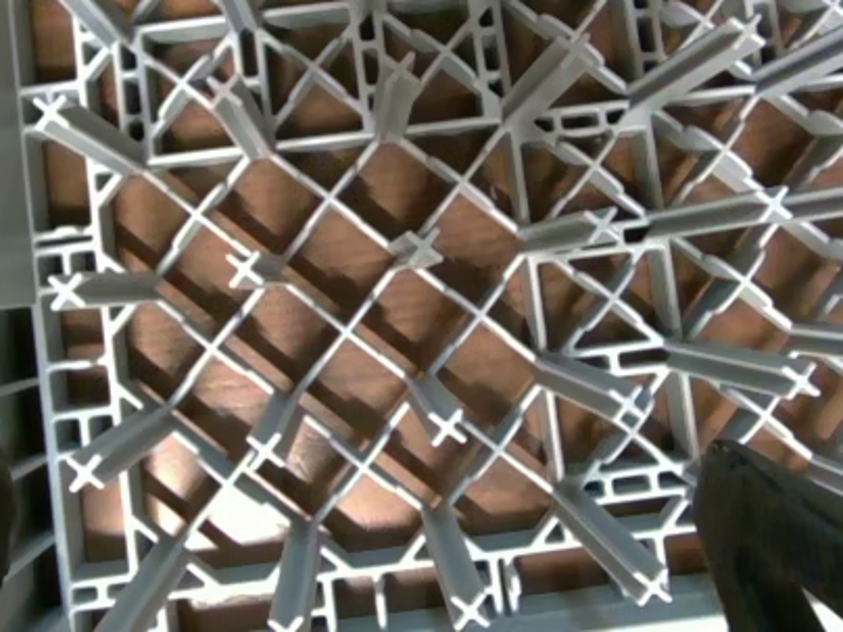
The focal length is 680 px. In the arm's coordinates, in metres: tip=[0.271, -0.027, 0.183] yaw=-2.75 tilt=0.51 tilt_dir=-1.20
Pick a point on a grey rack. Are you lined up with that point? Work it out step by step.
Grey rack: pixel (380, 278)
Where the gripper would land: (349, 375)
Offset right in the picture ≈ 0.012 m
Offset up in the picture ≈ 0.040 m
Picture right, in the arm's axes = (cos(yaw), sin(yaw)) = (cos(-2.75), sin(-2.75)) = (-0.924, -0.382)
Picture up, in the arm's axes = (-sin(yaw), cos(yaw)) = (0.382, -0.924)
Move = offset right * picture right + offset up * picture up = 0.012 * (-0.924, -0.382) + 0.040 * (0.382, -0.924) = (0.004, -0.042) m
New position = tip + move = (0.271, -0.027) + (0.004, -0.042) = (0.275, -0.069) m
Length of the move = sqrt(0.004^2 + (-0.042)^2) = 0.042 m
Lined up (within 0.02 m)? 0.042 >= 0.02, so no
